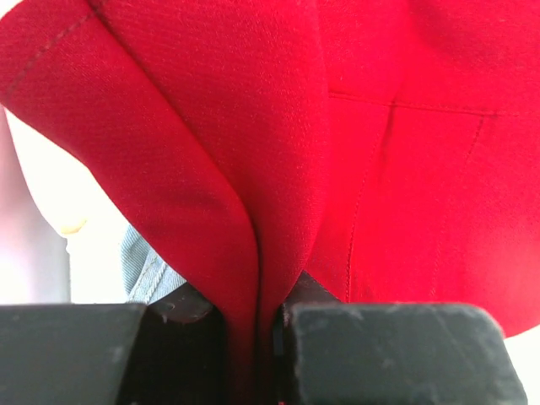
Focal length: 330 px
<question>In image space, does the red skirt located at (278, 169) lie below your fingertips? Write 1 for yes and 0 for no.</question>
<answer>0</answer>
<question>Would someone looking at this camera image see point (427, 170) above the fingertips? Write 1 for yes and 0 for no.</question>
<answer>1</answer>
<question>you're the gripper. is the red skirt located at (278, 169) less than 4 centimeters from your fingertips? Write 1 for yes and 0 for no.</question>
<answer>0</answer>
